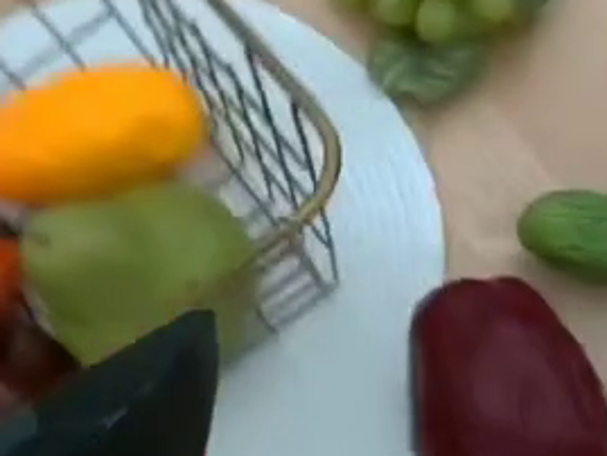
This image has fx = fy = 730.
[request] is point (229, 344) closer than 20 centimeters to the camera
[reply] no
[request] How far does point (605, 454) lie from the point of view of this shot?
[reply] 21.4 centimeters
[request] What's the distance to point (39, 132) from the camera position?
[reply] 31.6 centimeters
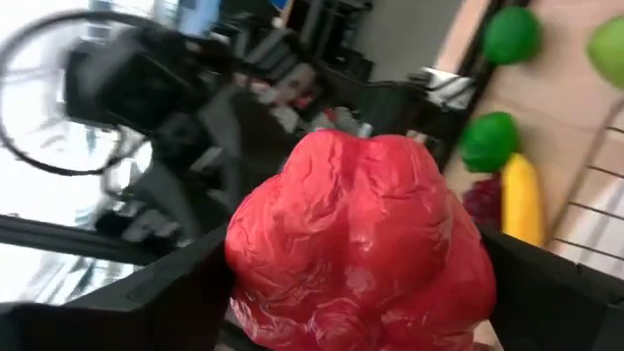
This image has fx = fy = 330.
[request] is point (393, 26) closer than 220 centimeters to the camera
[reply] no
[request] How far does point (287, 149) lie from the point of view of this shot?
[reply] 20.6 centimeters
[request] What's the distance to point (136, 203) from the camera position?
[reply] 22.2 centimeters
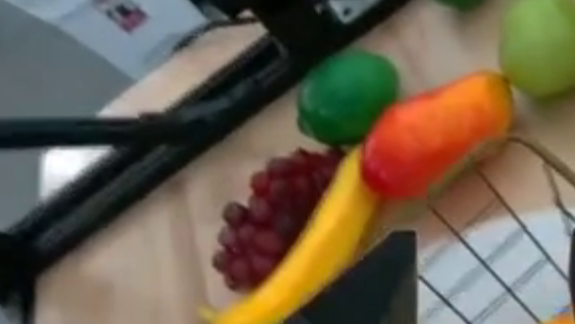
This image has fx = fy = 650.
[request] is point (484, 143) closer than 69 centimeters to the camera
[reply] yes
[request] How far does point (364, 243) lie from the point of view of this shot?
[reply] 46.6 centimeters
[request] What's the distance to point (404, 111) from the camera position?
[reply] 43.0 centimeters
